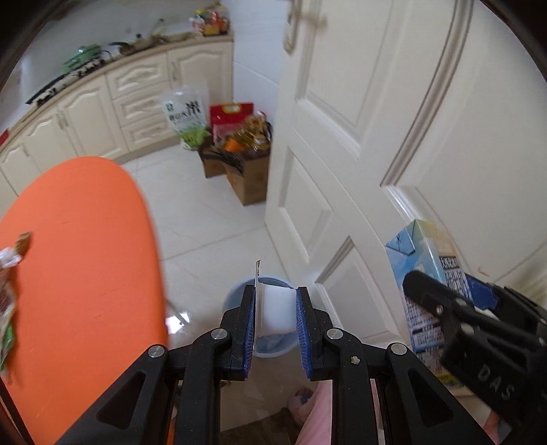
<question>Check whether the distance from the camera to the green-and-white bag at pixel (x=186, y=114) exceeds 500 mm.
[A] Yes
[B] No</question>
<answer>[A] Yes</answer>
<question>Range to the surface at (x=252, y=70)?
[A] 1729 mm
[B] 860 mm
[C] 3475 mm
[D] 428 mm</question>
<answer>[B] 860 mm</answer>
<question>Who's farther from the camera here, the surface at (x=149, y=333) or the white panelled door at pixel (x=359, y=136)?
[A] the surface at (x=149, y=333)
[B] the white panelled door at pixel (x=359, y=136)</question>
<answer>[B] the white panelled door at pixel (x=359, y=136)</answer>
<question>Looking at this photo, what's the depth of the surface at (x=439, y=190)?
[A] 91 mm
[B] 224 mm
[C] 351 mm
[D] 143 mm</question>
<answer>[B] 224 mm</answer>
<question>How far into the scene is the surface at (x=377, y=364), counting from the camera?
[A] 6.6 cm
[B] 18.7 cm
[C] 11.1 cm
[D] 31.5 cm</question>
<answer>[A] 6.6 cm</answer>
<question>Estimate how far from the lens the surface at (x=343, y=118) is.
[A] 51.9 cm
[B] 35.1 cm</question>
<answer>[B] 35.1 cm</answer>
